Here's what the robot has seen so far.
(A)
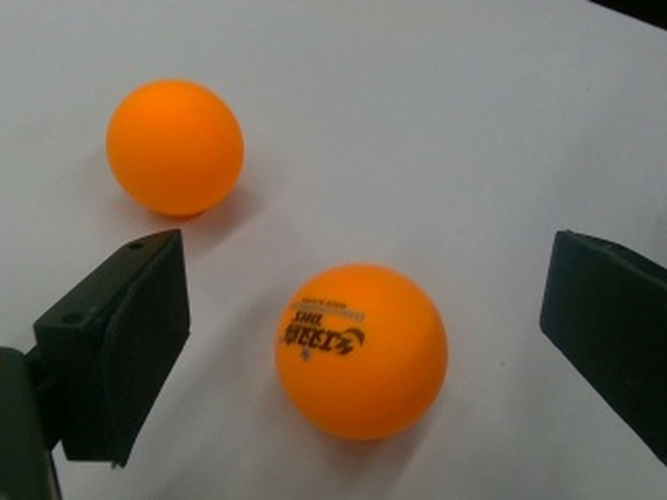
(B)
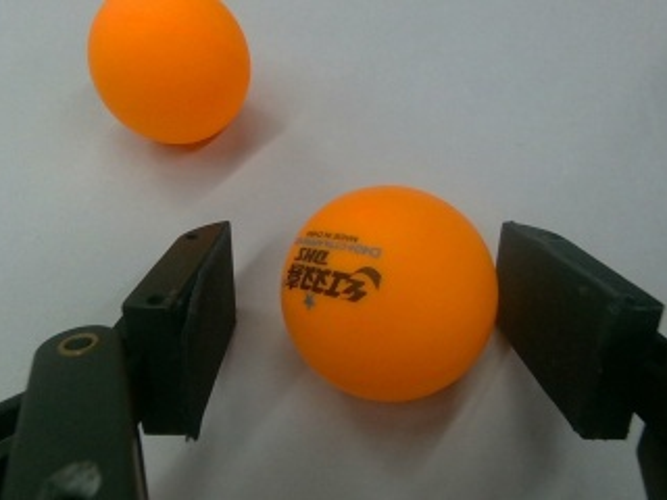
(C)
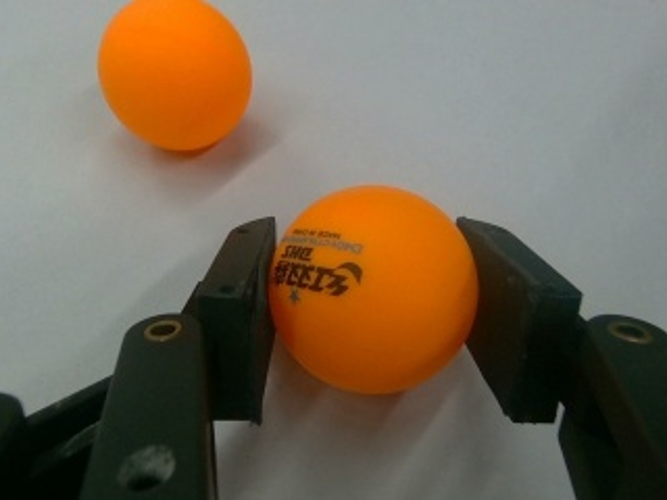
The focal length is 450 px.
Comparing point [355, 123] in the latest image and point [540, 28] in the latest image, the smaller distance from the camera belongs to point [355, 123] in the latest image.
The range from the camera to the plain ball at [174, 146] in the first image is 123 millimeters.
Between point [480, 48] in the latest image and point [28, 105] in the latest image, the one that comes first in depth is point [28, 105] in the latest image.
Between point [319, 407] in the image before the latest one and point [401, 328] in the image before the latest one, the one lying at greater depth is point [319, 407] in the image before the latest one.
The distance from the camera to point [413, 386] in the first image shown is 94 millimeters.
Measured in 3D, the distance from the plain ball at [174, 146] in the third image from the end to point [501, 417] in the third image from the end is 116 millimeters.
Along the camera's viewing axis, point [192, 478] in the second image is 89 millimeters out.
